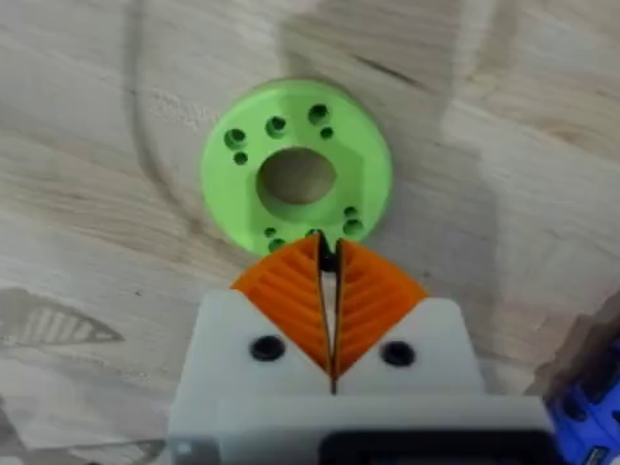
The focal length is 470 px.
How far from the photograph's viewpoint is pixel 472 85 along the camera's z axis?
0.698ft

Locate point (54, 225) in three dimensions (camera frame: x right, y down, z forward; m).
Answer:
(-0.135, -0.004, 0.253)

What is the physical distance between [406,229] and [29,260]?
0.207 m

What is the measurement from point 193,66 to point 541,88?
0.520 feet

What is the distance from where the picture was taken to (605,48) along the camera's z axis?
20.3 centimetres

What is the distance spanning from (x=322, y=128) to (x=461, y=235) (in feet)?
0.335

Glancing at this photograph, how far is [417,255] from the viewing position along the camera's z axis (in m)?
0.259

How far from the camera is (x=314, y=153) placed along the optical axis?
0.745 feet

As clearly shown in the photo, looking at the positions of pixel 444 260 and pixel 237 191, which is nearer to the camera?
pixel 237 191

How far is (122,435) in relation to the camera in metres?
0.339

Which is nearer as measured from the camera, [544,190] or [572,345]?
[544,190]

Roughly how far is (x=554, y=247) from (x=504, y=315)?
0.051 m

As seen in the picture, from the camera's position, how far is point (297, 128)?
203 millimetres

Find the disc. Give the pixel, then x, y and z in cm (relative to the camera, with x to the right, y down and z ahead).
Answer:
[295,180], at (-0.7, -2.6, 23.5)

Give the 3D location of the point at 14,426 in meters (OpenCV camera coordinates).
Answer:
(-0.205, 0.135, 0.336)

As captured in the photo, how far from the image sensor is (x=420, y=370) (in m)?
0.137

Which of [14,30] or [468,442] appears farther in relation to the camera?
[14,30]

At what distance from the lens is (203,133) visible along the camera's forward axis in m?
0.226
